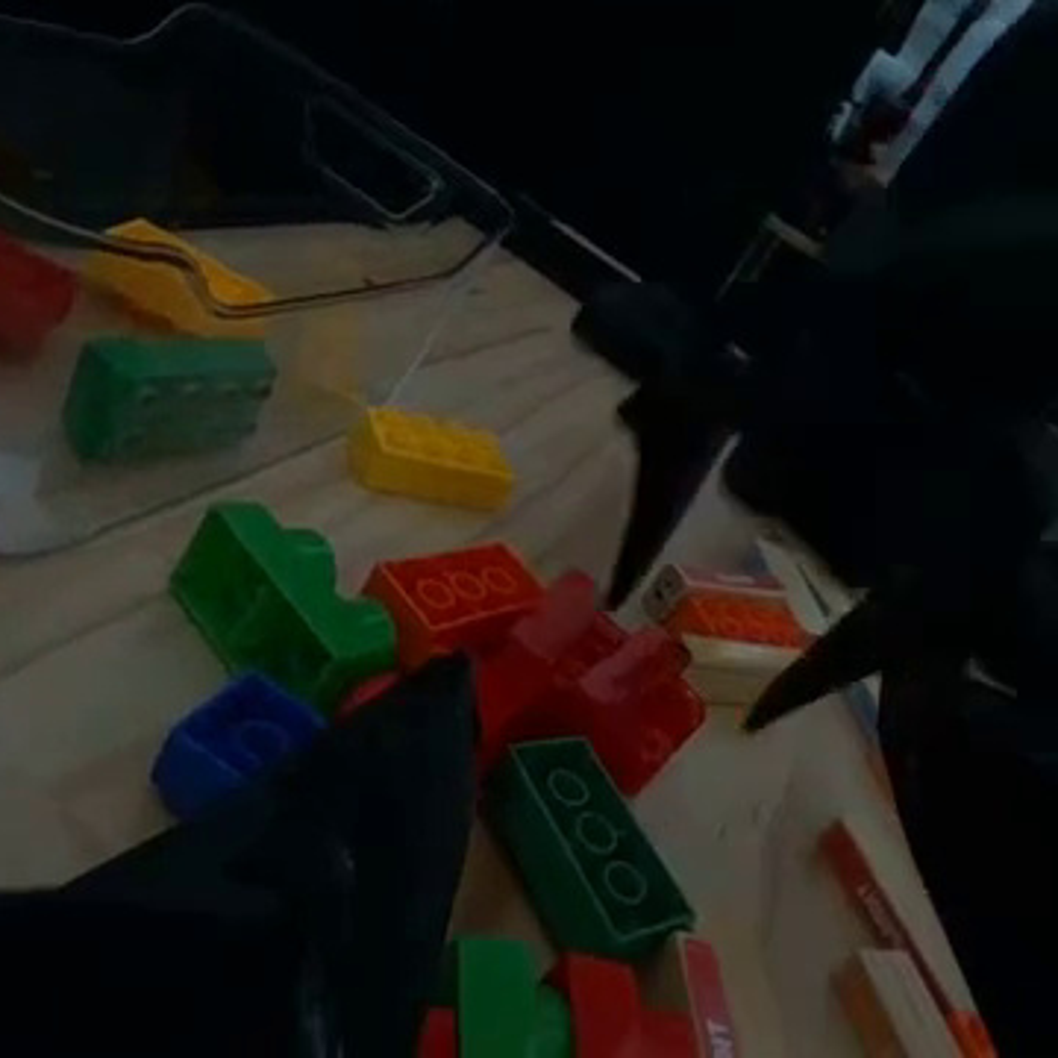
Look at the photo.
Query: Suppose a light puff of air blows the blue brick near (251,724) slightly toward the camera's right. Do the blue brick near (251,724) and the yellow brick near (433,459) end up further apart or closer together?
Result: closer together
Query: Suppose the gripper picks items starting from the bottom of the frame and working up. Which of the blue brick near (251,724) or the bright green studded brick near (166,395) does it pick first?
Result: the blue brick
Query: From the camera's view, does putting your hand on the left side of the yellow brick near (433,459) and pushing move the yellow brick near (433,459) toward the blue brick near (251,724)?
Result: no
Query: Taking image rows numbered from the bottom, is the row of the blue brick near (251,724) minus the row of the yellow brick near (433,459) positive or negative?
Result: negative
